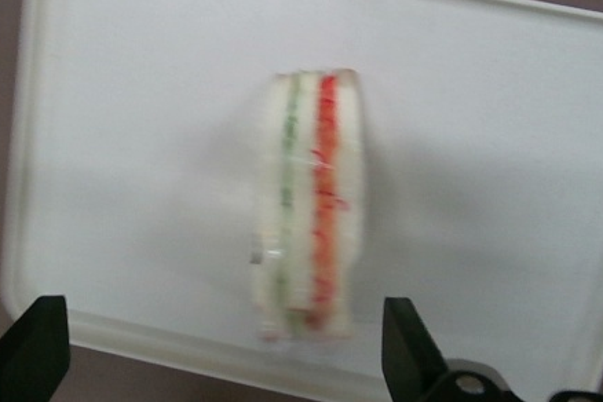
Which one would be bigger if you held them side by side, the sandwich or the tray at 130,44?
A. the sandwich
B. the tray
-> B.
For the sandwich, the stationary target, which direction must the tray at 130,44 be moved horizontally in the image?
A. left
B. right
-> B.
To head to the sandwich, should the tray at 130,44 move down or up in the image?
A. down
B. up
-> A.
